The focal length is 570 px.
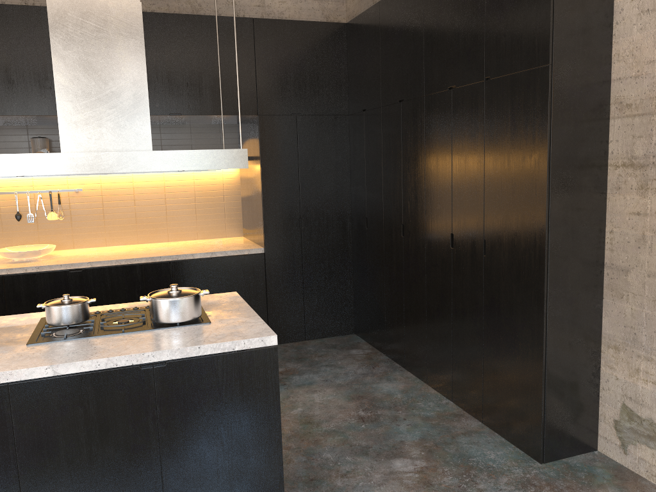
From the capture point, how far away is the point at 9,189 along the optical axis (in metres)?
5.46

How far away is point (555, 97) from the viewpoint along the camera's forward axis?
2918 millimetres

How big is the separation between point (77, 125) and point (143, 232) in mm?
3591

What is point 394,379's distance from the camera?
4515mm

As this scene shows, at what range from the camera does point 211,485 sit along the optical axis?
8.37 ft

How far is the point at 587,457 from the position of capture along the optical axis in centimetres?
325

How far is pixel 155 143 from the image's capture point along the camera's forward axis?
19.2ft

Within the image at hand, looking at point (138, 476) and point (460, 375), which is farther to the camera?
point (460, 375)

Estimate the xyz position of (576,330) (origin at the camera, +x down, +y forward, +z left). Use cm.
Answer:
(47, 316, -138)

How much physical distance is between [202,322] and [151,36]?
3.04m

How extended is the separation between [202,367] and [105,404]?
0.42 metres

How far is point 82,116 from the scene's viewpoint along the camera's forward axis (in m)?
2.45

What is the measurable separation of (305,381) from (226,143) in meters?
2.84

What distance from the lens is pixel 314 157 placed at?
17.7 ft

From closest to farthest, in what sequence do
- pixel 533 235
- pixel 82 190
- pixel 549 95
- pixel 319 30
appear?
pixel 549 95
pixel 533 235
pixel 319 30
pixel 82 190

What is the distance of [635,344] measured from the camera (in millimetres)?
3012

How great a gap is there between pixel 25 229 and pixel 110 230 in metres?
0.78

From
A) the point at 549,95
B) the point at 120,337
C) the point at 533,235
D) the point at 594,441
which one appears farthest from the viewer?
the point at 594,441

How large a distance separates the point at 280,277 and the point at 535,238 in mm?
2836

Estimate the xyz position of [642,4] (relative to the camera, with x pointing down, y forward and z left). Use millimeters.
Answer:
(-1196, 2817, -1558)

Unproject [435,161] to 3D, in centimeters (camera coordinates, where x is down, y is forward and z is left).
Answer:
(-60, 401, -76)

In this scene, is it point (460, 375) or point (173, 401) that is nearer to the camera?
point (173, 401)

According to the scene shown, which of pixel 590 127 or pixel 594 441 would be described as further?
pixel 594 441
